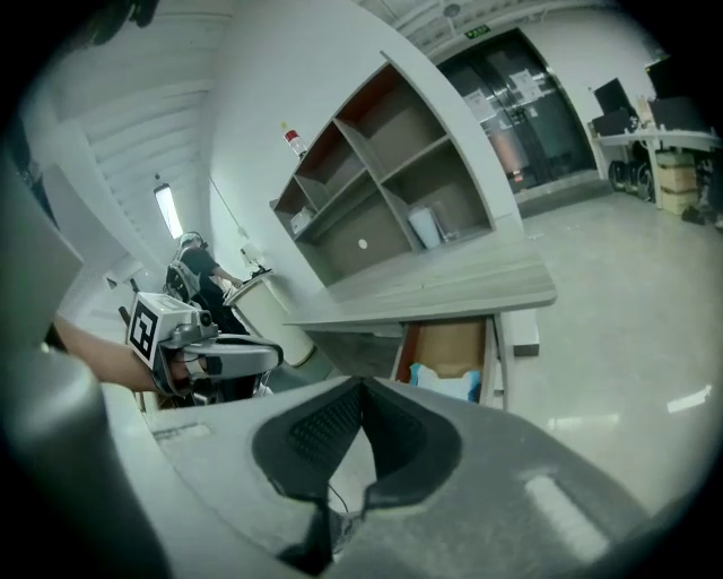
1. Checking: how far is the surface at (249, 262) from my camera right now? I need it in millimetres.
Maybe 1423 mm.
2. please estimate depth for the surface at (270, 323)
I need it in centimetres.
It's about 124.3 cm away.
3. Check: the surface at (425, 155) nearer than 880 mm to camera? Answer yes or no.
yes
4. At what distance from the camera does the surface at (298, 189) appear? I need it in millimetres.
Somewhere near 789 mm.
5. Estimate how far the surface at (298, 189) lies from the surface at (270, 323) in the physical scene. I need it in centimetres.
Looks like 100.7 cm.
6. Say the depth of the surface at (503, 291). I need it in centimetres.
Close to 20.8 cm.
